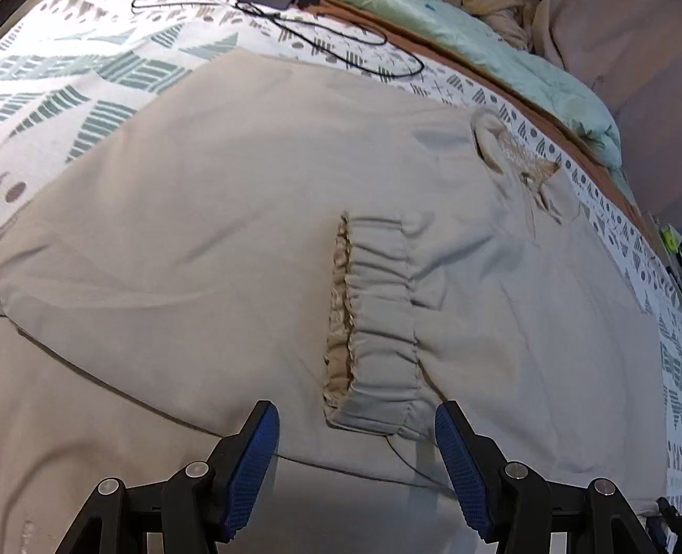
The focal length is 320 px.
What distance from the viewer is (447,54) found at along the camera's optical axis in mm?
505

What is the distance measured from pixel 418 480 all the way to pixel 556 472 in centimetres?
10.6

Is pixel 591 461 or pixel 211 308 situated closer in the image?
pixel 211 308

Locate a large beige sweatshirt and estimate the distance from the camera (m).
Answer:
(227,232), 0.147 m

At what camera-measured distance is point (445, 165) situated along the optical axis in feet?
0.807

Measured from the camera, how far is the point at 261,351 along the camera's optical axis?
4.94 inches

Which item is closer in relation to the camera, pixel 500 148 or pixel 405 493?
pixel 405 493

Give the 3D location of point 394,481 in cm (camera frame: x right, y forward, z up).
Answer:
(2.2, 11.6, -8.7)

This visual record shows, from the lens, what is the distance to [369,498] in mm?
109

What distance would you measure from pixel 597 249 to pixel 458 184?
10.12 inches

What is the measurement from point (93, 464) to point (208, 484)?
6.3 cm

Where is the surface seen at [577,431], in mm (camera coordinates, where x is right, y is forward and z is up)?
(166, 160, -102)

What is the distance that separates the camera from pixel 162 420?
0.317 ft

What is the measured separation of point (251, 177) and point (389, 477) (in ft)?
0.543

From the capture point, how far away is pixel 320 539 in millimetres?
94

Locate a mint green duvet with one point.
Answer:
[456,16]

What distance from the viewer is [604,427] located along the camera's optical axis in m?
0.176

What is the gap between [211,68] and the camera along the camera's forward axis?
0.215 meters

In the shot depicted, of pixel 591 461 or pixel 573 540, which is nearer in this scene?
pixel 573 540

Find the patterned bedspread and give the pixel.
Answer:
[90, 80]
